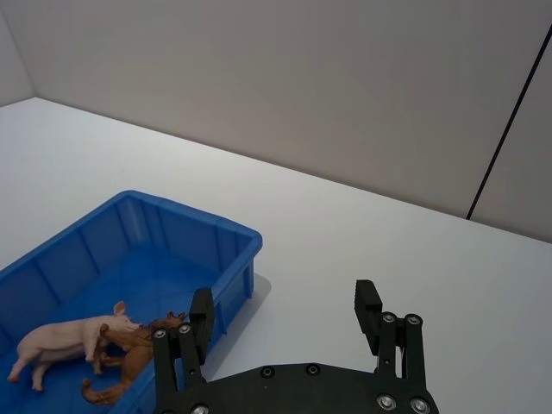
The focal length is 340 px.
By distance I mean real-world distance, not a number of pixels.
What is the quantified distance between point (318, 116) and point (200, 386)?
433 mm

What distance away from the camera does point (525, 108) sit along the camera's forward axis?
359 millimetres

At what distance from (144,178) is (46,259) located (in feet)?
0.801

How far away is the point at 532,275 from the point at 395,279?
0.153 m

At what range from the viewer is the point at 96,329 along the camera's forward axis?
0.284 m

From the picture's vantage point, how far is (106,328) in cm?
28.1

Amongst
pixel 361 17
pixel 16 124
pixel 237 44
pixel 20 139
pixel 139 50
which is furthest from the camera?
pixel 16 124

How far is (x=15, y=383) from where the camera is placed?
277 mm

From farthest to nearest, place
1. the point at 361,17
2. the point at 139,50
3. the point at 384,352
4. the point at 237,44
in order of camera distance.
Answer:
the point at 139,50
the point at 237,44
the point at 361,17
the point at 384,352

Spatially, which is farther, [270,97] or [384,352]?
[270,97]

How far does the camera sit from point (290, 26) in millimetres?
441

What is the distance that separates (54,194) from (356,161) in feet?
1.471

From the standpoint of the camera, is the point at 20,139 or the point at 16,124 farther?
the point at 16,124

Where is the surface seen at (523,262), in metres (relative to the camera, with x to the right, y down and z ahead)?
(0.288, 0.064, 0.387)

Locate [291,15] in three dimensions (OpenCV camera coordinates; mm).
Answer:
(22, -247, 433)

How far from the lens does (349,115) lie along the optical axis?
464 millimetres

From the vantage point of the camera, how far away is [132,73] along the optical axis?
631 millimetres

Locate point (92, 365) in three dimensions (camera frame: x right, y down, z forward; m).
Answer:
(-0.152, 0.132, 0.282)

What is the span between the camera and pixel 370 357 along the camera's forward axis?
0.976 ft

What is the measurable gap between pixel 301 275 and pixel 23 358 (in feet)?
0.839

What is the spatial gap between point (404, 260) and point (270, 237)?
161 mm

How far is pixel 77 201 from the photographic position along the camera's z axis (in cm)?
48.6

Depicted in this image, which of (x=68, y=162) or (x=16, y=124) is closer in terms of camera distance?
(x=68, y=162)
